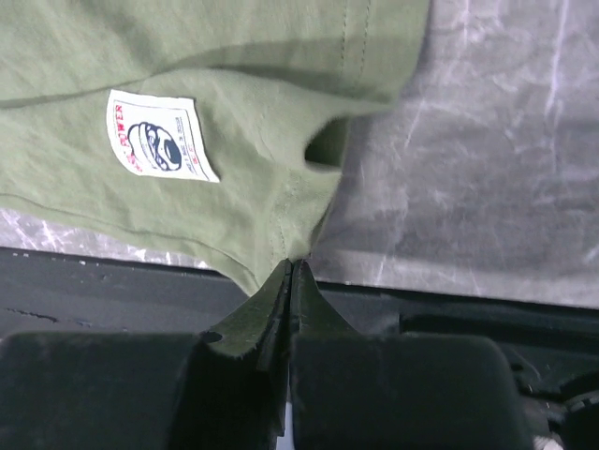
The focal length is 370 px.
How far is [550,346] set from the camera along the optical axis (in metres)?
0.15

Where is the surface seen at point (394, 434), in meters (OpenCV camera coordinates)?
(0.007, 0.016, 0.029)

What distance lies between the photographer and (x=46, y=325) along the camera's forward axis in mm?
299

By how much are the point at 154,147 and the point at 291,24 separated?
0.254 ft

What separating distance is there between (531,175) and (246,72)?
3.94 inches

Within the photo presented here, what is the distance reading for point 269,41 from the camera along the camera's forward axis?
0.387ft

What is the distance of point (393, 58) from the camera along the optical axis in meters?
0.11

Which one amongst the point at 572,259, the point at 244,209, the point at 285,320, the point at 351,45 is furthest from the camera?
the point at 244,209

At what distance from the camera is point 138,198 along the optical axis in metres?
0.18

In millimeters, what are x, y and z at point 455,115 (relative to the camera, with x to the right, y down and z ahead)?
(46, -33, 113)

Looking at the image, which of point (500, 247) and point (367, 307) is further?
point (367, 307)

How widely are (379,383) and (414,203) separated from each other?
11.2 centimetres

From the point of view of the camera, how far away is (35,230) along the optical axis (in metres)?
0.23

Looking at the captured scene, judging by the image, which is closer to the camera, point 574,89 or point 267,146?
point 574,89

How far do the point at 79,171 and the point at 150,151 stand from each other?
57mm

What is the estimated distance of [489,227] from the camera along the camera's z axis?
0.435 feet

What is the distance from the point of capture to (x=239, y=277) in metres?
0.19

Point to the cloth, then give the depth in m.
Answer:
[187,75], 0.132 m
